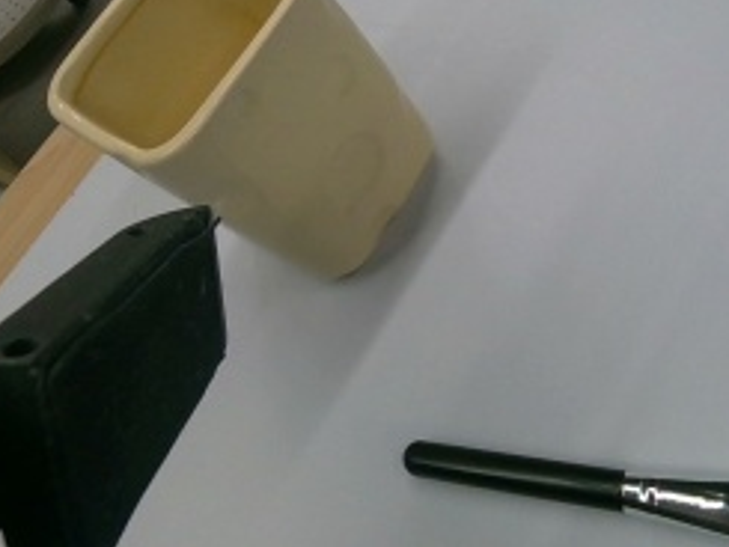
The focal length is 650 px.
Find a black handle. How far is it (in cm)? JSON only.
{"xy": [575, 483], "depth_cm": 19.5}
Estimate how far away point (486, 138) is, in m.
0.28
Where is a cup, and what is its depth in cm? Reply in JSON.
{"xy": [224, 84], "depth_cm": 18.1}
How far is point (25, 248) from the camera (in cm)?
38.7
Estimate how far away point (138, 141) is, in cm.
24.0
